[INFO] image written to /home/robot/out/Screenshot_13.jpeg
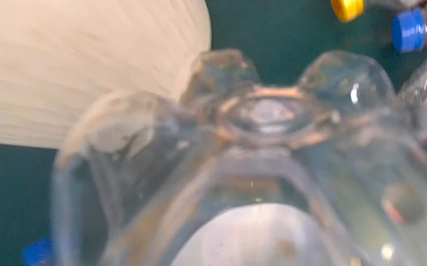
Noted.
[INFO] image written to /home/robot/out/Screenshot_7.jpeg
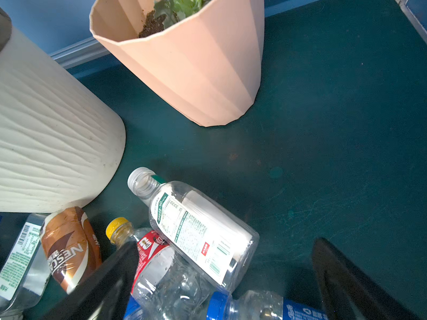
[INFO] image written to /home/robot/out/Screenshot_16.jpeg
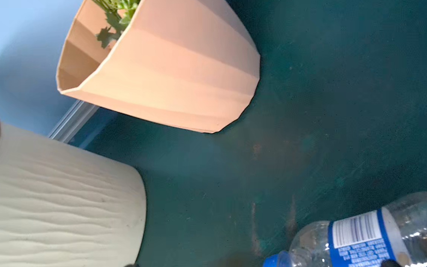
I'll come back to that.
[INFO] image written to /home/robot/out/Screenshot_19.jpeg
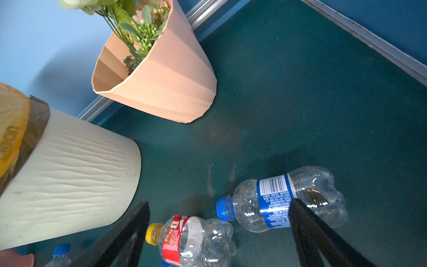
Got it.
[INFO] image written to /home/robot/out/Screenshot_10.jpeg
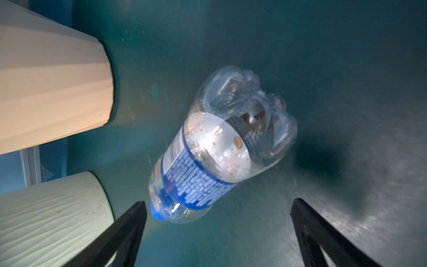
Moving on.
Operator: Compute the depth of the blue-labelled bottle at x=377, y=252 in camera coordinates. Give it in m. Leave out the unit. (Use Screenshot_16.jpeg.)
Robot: 0.148
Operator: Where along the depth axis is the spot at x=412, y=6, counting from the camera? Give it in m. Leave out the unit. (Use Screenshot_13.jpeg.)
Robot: 0.210
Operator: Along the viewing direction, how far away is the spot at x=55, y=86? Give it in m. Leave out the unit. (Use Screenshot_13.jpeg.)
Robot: 0.162
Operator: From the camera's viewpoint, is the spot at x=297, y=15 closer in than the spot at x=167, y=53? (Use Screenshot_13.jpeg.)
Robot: No
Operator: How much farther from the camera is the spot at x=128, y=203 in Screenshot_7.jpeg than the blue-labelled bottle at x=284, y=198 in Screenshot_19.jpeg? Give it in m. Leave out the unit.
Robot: 0.147
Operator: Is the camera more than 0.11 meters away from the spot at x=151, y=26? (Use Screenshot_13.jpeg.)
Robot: Yes
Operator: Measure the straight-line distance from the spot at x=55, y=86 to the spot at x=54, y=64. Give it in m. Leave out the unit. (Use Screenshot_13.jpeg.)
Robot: 0.016
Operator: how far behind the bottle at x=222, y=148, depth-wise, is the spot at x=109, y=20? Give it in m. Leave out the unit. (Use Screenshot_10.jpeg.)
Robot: 0.156
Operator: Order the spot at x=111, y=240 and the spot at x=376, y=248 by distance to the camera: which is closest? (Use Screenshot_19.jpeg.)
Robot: spot at x=111, y=240
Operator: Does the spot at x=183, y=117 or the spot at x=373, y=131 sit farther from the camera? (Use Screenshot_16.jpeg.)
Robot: spot at x=183, y=117
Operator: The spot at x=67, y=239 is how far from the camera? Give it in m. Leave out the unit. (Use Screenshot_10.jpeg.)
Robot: 0.264
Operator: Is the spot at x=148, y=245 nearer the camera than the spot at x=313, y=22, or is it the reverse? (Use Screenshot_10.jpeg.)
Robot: spot at x=313, y=22
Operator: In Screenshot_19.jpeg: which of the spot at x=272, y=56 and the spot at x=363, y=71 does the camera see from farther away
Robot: spot at x=272, y=56
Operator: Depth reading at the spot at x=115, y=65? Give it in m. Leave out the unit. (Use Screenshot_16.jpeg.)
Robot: 0.224
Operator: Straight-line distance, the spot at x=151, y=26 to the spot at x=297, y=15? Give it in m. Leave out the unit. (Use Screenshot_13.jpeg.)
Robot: 0.156
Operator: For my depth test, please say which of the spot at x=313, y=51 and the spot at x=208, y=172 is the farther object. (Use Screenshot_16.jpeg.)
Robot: spot at x=208, y=172
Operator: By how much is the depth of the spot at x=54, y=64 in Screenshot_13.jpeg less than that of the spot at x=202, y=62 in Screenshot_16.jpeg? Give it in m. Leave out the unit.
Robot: 0.113
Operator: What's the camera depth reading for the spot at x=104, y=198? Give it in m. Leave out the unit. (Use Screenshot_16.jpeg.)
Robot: 0.388
